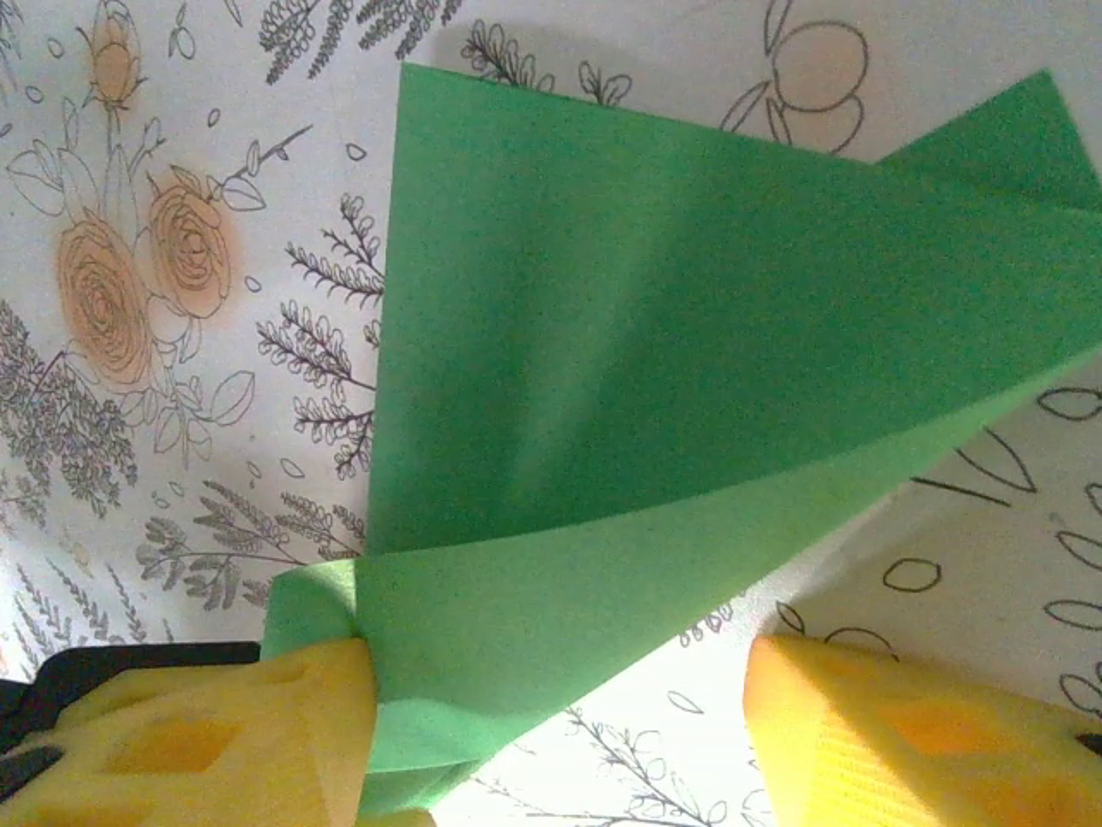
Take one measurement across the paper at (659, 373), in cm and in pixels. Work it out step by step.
Real size ≈ 7.6 cm
Edge pixels: (463, 80), (784, 559)
Size in the image = √((784 - 463)² + (559 - 80)²) = 577 px
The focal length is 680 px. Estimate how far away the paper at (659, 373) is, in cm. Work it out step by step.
Distance from the camera = focal length × real size / size in the image = 680 × 7.6 / 577 = 9.0 cm
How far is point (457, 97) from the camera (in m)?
0.092
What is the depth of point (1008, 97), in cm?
6.2
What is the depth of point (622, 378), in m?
0.089
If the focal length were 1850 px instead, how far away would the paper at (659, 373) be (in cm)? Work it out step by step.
Distance from the camera = focal length × real size / size in the image = 1850 × 7.6 / 577 = 24.4 cm
